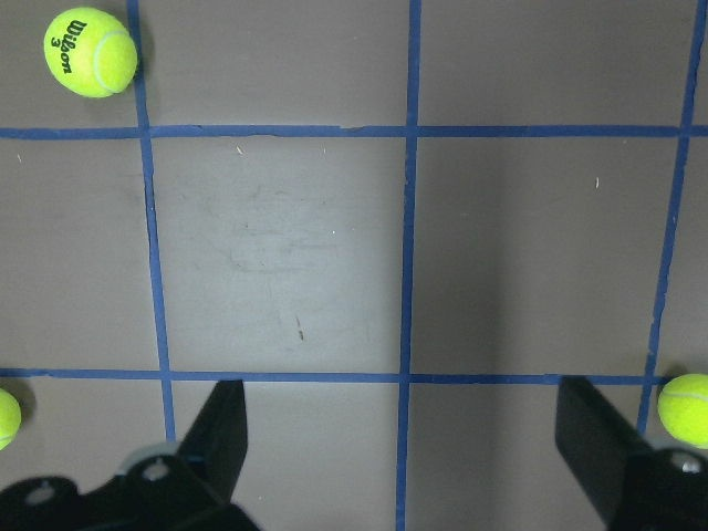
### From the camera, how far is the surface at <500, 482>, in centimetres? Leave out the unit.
54.0

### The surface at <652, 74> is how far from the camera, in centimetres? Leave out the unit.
44.3

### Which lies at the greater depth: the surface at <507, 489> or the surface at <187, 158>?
surface at <507, 489>

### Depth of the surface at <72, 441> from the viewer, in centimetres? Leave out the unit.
53.9

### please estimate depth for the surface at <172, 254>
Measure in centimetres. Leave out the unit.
48.9

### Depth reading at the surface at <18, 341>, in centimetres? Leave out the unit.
51.3

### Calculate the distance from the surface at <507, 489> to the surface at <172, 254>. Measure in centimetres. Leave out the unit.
41.6

